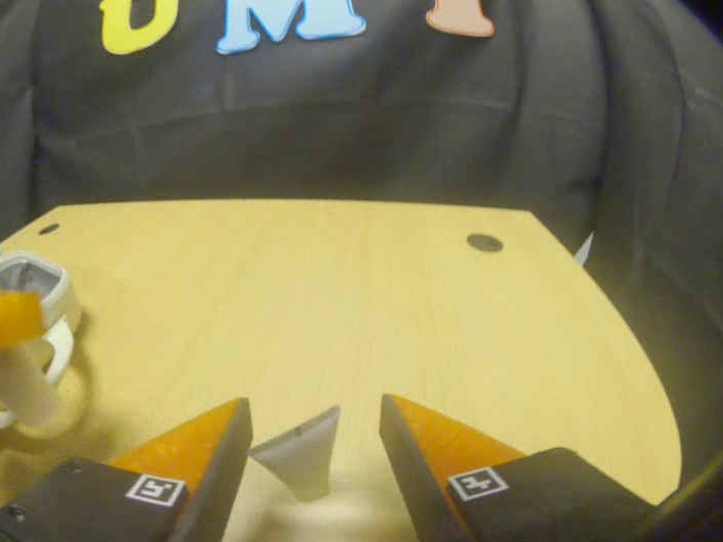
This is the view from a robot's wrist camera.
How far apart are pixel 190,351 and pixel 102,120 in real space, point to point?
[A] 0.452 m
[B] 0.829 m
B
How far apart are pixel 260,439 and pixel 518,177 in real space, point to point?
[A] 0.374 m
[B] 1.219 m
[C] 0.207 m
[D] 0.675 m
D
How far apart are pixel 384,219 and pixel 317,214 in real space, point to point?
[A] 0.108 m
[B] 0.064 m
A
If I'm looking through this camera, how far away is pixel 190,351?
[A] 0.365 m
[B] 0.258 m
B
